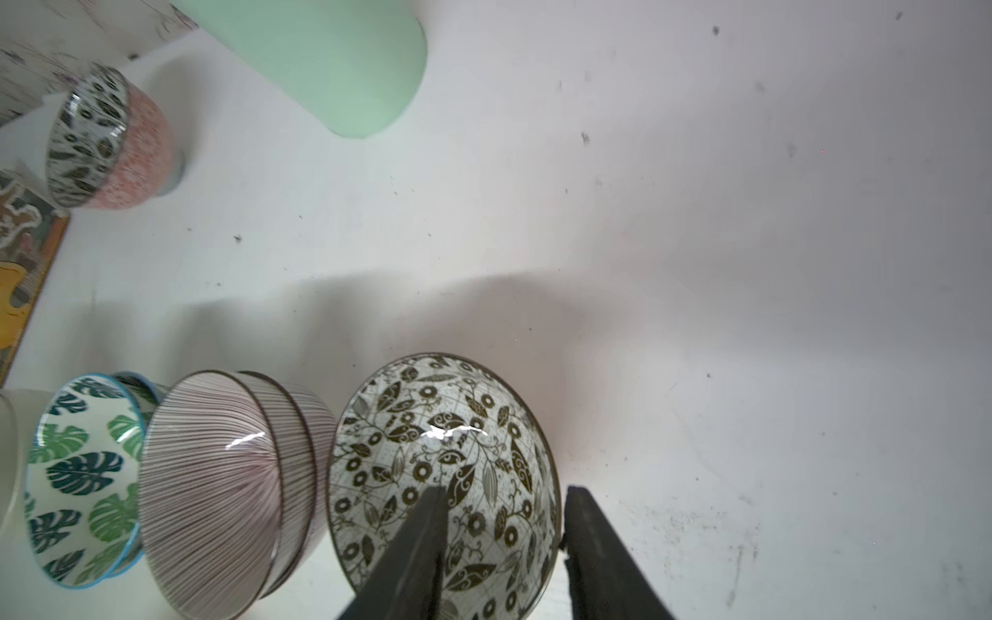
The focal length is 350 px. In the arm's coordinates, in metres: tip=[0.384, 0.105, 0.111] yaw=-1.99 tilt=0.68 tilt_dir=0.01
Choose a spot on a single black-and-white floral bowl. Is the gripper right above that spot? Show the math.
Single black-and-white floral bowl: pixel (440, 455)
Where the gripper would land: (535, 464)
Offset right in the image ≈ -0.062 m
Offset up in the image ≈ -0.010 m (measured parallel to the ground, though from here the point appears above the landing spot)
Image right, in the arm's axes = (cos(yaw), sin(yaw)) = (cos(-1.99), sin(-1.99)) = (-0.407, -0.913)
Image up, in the arm's axes = (-sin(yaw), cos(yaw)) = (0.913, -0.407)
Move = offset right × image right + offset up × image up = -0.062 × (-0.407, -0.913) + (-0.010) × (0.913, -0.407) = (0.016, 0.061) m
New position = tip + move = (0.384, 0.105) + (0.016, 0.061) = (0.400, 0.166) m
Length of the move = √(0.016² + 0.061²) = 0.063 m
Lined up (within 0.02 m)? 0.063 ≥ 0.02, so no
